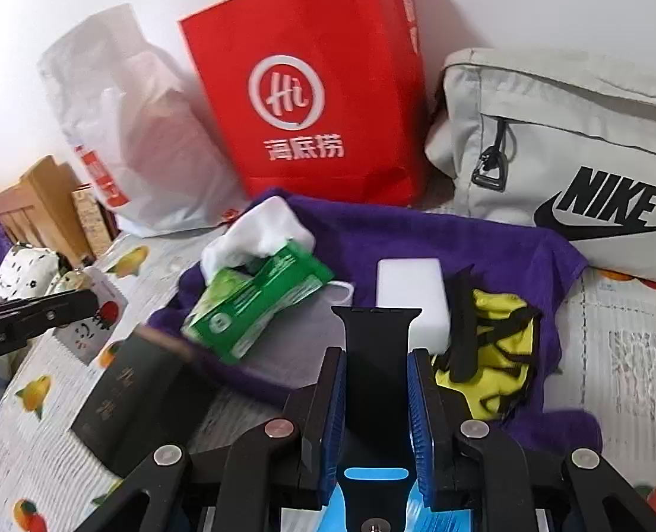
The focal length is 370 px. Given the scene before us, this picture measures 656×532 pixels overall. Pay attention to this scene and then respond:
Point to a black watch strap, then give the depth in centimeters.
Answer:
[377, 325], 12.8 centimeters

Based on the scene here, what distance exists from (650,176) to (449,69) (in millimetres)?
204

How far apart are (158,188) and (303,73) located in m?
0.234

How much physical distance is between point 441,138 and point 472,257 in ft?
0.411

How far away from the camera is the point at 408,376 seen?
0.376 ft

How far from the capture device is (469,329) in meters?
0.231

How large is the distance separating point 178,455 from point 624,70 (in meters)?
0.399

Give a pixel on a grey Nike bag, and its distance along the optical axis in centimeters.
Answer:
(607, 171), 22.3 centimeters

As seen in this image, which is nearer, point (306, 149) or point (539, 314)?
point (539, 314)

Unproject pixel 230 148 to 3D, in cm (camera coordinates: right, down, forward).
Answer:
(-12.6, -14.6, 43.4)

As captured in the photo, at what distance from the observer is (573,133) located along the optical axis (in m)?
0.232

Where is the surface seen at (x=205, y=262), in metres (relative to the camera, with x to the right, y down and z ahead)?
(-0.130, -0.004, 0.369)

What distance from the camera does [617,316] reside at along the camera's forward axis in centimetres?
23.7

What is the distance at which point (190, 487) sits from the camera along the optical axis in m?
0.066

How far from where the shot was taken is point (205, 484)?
0.066 metres

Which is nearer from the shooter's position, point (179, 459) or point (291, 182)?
point (179, 459)

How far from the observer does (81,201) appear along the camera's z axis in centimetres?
81.7

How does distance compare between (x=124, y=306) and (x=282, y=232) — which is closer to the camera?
(x=124, y=306)

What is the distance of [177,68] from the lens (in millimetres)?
488
